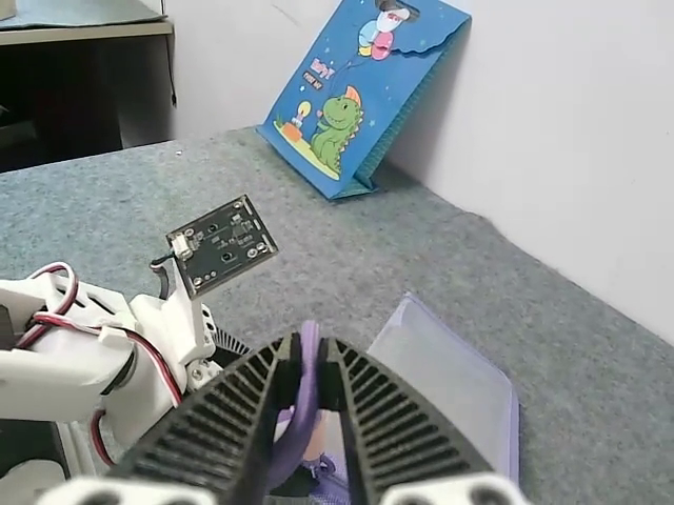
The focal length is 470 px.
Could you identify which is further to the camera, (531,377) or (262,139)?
(262,139)

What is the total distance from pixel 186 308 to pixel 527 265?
17.72 inches

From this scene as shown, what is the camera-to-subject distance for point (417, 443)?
87 millimetres

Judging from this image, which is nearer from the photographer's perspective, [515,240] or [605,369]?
[605,369]

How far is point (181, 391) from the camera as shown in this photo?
0.663ft

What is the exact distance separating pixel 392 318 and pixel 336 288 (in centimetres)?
6.9

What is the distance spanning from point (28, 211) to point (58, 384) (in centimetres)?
43.7

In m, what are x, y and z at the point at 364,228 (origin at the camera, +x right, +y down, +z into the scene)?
(0.021, -0.029, 0.573)

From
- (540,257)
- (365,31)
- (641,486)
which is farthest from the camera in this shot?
(365,31)

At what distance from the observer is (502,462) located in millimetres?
344

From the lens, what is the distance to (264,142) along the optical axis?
72.6cm

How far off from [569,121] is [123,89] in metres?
1.372

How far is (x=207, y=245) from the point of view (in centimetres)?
19.6

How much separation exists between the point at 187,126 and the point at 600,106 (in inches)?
43.09

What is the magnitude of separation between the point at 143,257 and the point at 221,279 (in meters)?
0.338

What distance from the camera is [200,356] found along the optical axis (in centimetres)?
21.1

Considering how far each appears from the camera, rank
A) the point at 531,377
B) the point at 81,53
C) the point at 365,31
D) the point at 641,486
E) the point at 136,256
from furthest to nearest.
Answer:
1. the point at 81,53
2. the point at 365,31
3. the point at 136,256
4. the point at 531,377
5. the point at 641,486

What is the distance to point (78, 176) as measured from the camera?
588 mm

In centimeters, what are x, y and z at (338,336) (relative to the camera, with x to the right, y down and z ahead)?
(-0.8, 7.6, 43.4)

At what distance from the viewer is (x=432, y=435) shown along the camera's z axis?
3.49 inches

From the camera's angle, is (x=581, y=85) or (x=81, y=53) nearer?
(x=581, y=85)

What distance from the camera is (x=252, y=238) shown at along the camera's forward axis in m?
0.195

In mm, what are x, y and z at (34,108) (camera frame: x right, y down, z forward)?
(-862, -398, 1309)
